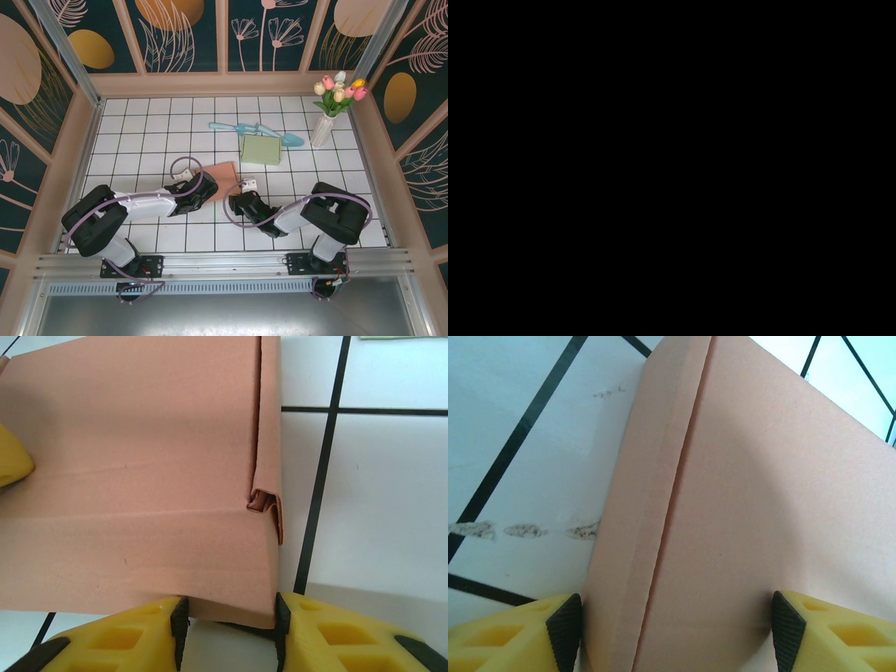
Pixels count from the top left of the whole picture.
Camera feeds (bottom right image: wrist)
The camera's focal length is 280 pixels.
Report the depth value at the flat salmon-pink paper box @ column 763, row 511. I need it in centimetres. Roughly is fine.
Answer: about 9 centimetres
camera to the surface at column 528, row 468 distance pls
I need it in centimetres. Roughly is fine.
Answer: about 9 centimetres
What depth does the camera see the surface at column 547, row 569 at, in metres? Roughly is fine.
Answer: about 0.09 metres
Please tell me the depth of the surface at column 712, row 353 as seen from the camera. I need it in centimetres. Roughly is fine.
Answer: about 8 centimetres
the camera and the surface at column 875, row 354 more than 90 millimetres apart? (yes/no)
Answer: yes
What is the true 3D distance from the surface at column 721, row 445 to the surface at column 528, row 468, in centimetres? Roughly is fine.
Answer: about 6 centimetres
